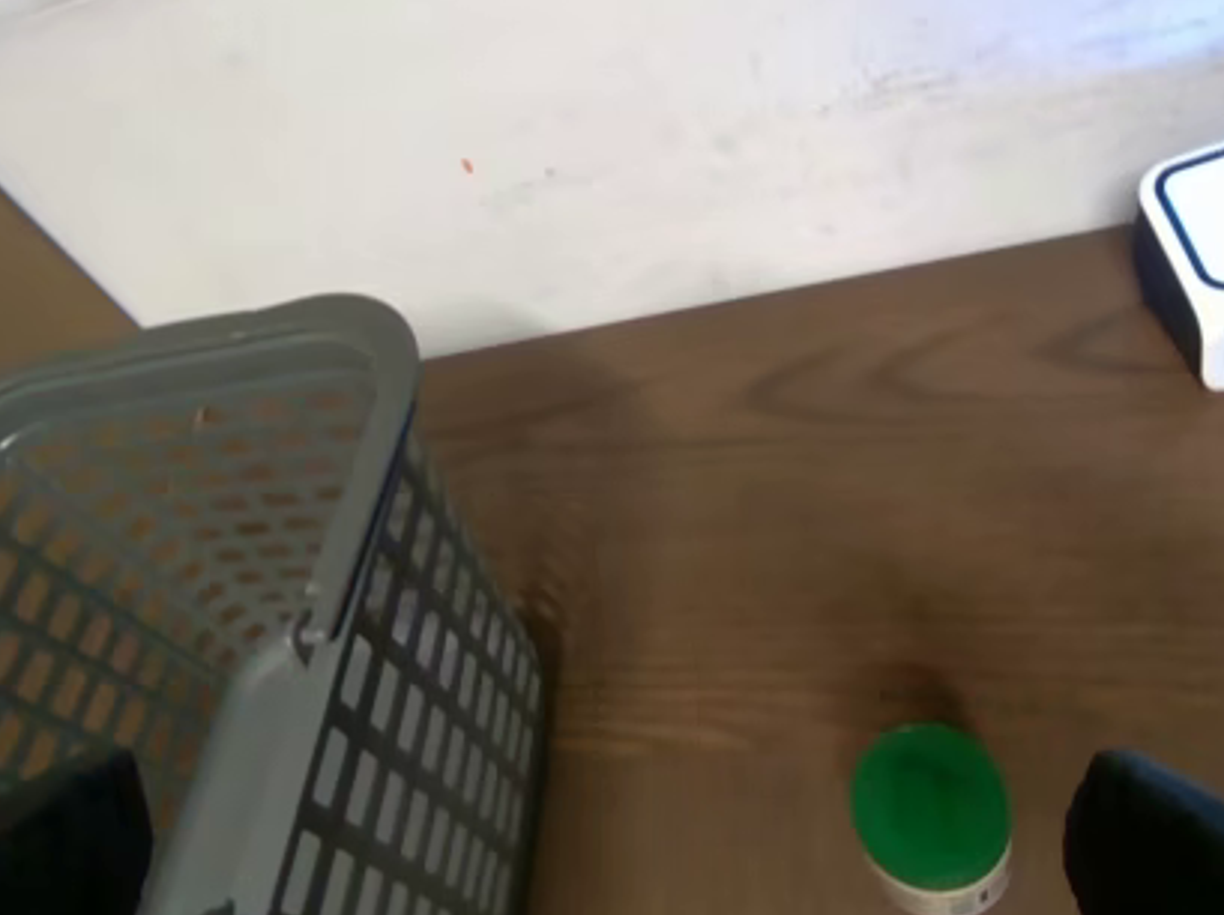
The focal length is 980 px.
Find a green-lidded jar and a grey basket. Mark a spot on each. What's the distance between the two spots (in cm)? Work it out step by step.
Green-lidded jar: pixel (929, 787), depth ≈ 41.5 cm
Grey basket: pixel (157, 566), depth ≈ 57.7 cm
Difference across the image ≈ 41.2 cm
Depth difference = 57.7 - 41.5 = 16.2 cm
Distance = √(difference across the image² + depth difference²) = √(41.2² + 16.2²) = 44.3 cm
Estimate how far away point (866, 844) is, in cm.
41.0
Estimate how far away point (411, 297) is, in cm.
77.6
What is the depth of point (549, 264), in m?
0.733
